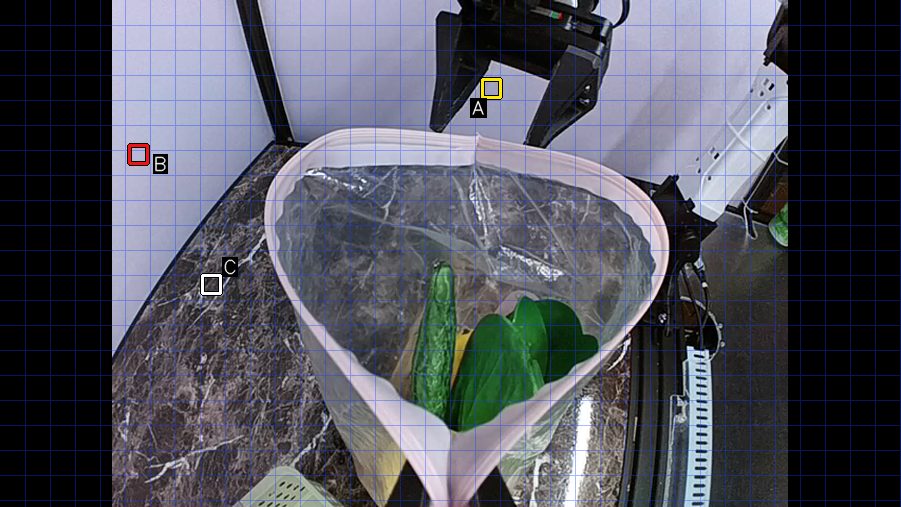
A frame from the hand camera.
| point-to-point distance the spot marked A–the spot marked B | 592 mm. |
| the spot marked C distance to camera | 473 mm. |
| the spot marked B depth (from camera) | 410 mm. |
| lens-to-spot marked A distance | 573 mm. |
